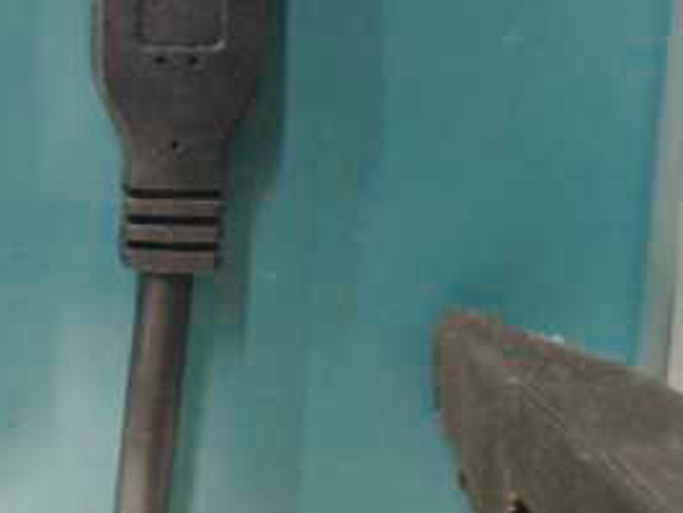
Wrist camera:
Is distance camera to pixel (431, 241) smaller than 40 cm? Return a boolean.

True

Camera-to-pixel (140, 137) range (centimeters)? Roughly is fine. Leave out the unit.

15

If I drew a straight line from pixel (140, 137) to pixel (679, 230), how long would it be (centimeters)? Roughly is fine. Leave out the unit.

5

